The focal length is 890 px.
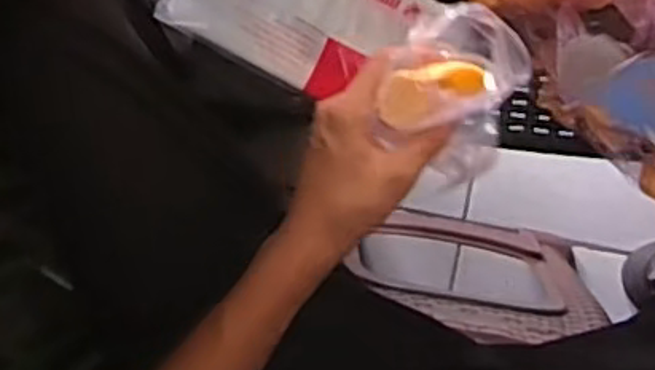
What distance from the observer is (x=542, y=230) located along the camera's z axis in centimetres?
107.0

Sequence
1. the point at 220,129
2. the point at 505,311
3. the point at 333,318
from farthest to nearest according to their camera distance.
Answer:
the point at 505,311, the point at 220,129, the point at 333,318

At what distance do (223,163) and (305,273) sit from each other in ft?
0.55

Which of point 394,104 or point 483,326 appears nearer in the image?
point 394,104

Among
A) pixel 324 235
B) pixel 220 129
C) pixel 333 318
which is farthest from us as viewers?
pixel 220 129

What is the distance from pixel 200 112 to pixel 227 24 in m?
0.07

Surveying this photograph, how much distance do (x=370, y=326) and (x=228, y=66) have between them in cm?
22.4

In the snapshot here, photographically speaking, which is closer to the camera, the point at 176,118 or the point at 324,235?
the point at 324,235

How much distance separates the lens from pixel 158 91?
0.62m

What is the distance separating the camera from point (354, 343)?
561 millimetres

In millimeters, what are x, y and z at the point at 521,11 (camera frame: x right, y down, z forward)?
(137, -121, 624)

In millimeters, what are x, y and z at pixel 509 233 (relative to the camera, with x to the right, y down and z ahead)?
(207, 55, 1016)

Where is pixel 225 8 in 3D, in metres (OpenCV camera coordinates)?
(-0.074, -0.129, 0.650)

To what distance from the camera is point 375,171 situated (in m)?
0.51

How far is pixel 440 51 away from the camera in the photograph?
518 millimetres

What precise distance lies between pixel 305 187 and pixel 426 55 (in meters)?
0.10

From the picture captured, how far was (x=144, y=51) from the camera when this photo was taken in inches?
24.23

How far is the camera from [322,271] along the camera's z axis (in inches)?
20.02

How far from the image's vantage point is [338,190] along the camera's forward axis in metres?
0.51

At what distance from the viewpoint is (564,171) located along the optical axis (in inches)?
41.38

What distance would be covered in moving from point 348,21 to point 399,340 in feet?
0.76

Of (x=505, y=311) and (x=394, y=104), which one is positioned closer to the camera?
(x=394, y=104)

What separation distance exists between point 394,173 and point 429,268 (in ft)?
2.01
